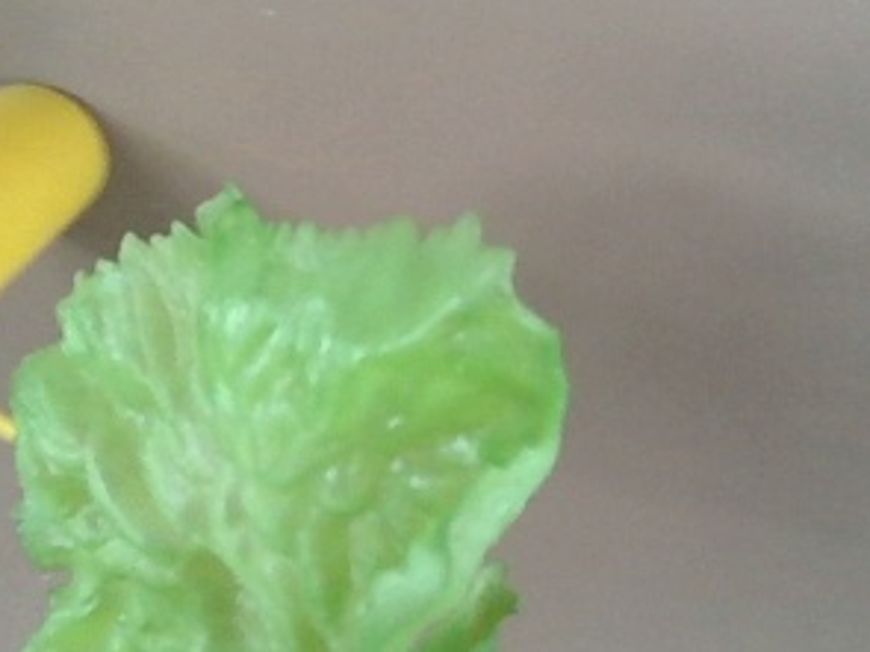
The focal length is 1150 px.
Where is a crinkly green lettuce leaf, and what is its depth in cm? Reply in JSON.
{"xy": [287, 429], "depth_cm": 14.0}
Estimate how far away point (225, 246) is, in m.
0.147
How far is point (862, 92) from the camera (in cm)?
36.3
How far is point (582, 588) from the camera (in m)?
0.458
